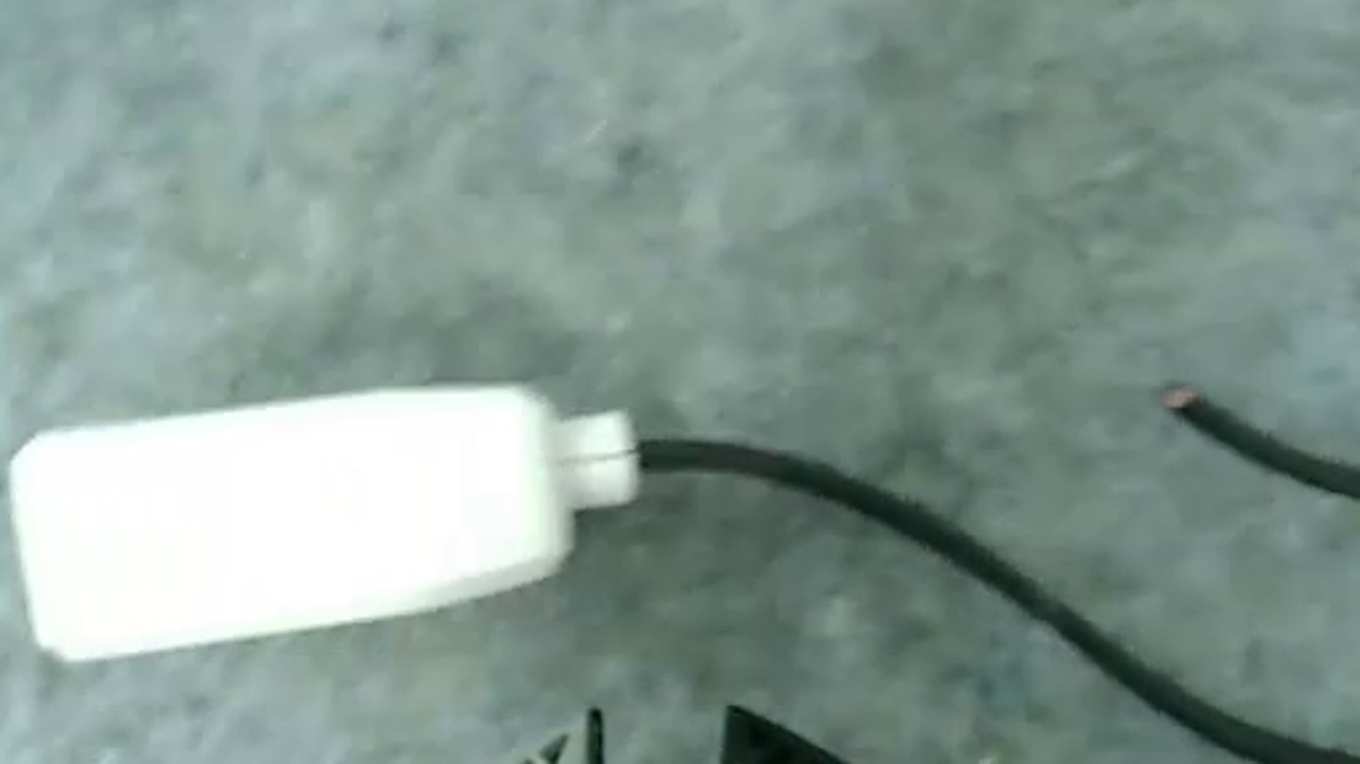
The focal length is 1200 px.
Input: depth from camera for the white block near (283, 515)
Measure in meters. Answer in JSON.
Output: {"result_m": 0.113}
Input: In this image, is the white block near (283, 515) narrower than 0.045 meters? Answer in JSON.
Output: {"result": true}
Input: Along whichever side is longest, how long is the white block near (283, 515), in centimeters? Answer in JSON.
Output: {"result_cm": 5.9}
